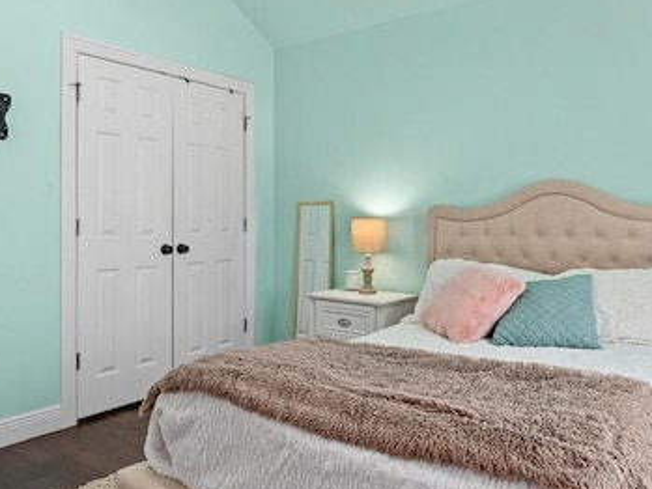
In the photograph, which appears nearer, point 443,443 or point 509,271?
point 443,443

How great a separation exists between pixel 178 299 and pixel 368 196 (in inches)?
57.7

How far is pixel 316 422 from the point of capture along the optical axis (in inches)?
58.3

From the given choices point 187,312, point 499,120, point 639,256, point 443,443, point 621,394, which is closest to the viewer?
point 443,443

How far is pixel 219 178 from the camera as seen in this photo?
164 inches

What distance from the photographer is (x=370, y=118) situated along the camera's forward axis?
157 inches

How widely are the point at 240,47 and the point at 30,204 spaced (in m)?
1.92

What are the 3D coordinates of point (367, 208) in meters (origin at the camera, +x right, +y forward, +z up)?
(0.30, 4.05, 0.26)

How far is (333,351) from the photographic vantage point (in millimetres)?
2175

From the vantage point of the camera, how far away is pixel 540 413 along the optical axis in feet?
4.64

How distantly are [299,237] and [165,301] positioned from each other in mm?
1111

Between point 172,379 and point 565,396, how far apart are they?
121 cm

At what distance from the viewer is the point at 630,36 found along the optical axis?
291 centimetres

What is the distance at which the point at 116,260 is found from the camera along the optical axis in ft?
11.6

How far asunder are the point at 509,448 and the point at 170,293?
118 inches

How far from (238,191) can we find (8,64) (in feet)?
5.56

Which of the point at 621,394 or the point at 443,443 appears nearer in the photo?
the point at 443,443

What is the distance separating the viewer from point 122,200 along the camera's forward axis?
140 inches

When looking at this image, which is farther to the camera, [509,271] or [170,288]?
[170,288]

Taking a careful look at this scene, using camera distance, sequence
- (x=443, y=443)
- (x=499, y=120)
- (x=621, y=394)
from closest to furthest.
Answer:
(x=443, y=443) < (x=621, y=394) < (x=499, y=120)

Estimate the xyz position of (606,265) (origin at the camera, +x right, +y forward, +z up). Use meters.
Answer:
(1.47, 2.94, -0.11)

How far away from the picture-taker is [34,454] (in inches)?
117

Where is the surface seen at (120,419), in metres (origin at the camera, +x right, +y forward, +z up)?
(-1.19, 3.48, -1.02)
